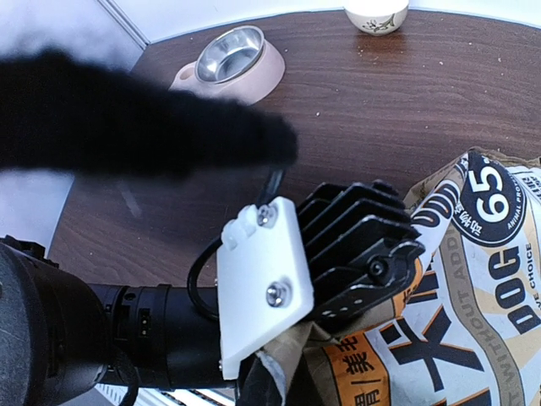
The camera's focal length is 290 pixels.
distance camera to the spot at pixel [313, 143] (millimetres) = 395
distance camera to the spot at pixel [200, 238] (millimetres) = 403
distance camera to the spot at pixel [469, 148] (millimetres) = 311
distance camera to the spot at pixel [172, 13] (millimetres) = 636
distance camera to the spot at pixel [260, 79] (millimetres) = 441
